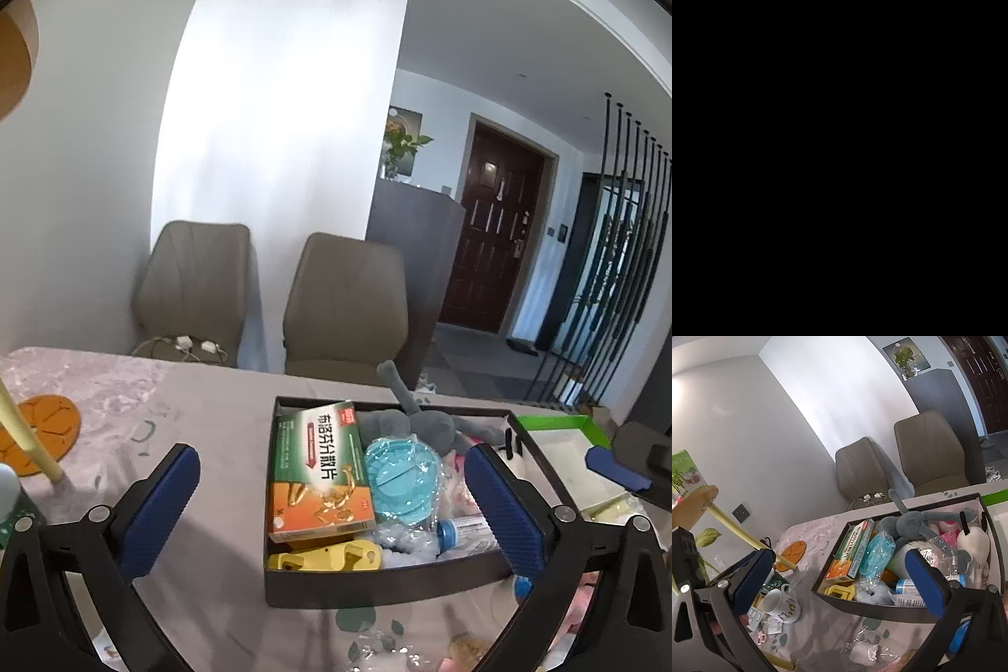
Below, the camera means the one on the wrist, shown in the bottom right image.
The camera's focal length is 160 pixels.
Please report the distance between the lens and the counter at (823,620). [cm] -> 30.9 centimetres
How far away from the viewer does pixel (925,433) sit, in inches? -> 34.6 inches
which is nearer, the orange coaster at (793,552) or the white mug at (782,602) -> The white mug
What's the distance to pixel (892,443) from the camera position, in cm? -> 112.0 centimetres
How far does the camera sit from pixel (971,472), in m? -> 0.906 metres
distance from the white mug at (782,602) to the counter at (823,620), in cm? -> 11.2 centimetres
